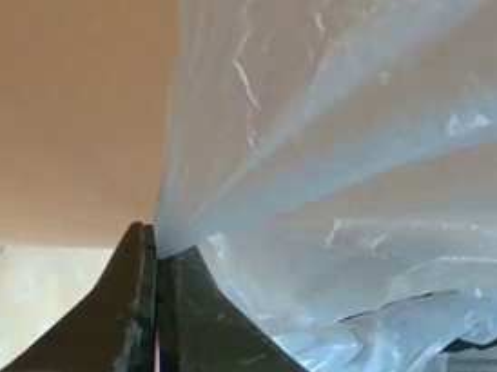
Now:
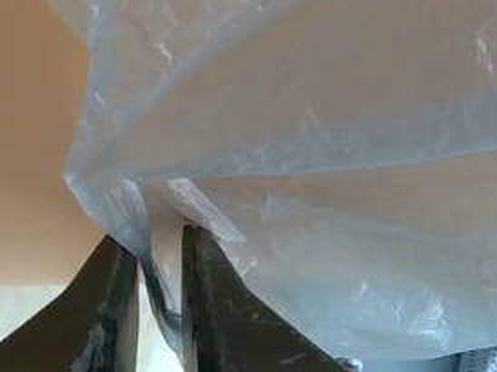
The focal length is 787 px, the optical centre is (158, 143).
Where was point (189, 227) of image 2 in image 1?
moved
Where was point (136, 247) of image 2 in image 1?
moved
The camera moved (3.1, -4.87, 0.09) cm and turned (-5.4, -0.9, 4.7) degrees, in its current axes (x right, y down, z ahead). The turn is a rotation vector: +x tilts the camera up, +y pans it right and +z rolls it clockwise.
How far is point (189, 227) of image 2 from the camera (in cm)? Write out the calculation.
Match in image 1: it moved, so can't triangulate
Depth ≈ 14.3 cm
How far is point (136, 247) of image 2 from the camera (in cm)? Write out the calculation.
Match in image 1: it moved, so can't triangulate
Depth ≈ 13.6 cm
